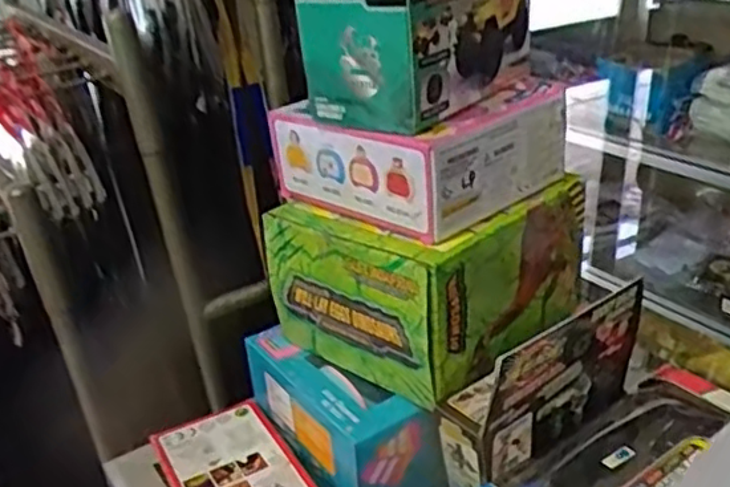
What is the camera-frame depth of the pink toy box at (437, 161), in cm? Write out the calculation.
Edge pixels: (278, 181), (565, 150)
Actual span parallel to the image plane ≈ 18.7 cm
Span in the image = √((565 - 278)² + (181 - 150)²) = 289 px
Focal length ≈ 760 px
Depth = focal length × actual span / span in the image = 760 × 18.7 / 289 = 49.2 cm
